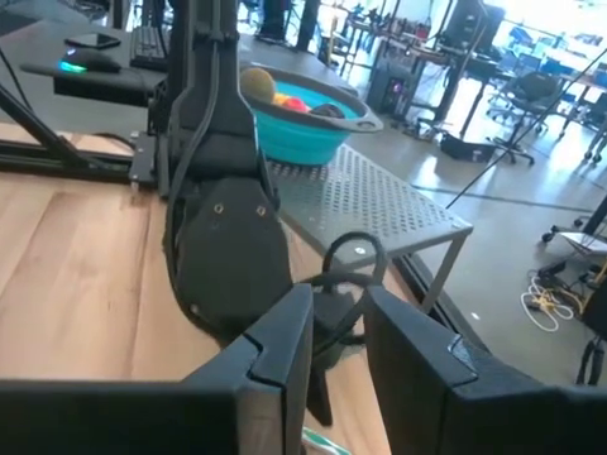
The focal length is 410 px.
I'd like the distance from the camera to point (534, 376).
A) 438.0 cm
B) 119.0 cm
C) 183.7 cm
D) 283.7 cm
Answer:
C
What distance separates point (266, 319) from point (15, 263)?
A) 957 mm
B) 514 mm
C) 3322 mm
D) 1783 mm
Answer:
B
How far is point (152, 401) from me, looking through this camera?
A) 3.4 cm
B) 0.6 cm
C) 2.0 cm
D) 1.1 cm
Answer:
A
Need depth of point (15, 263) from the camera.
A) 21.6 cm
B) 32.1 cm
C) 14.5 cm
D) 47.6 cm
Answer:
D
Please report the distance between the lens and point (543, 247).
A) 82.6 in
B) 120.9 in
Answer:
B
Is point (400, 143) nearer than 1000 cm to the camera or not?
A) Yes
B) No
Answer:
A
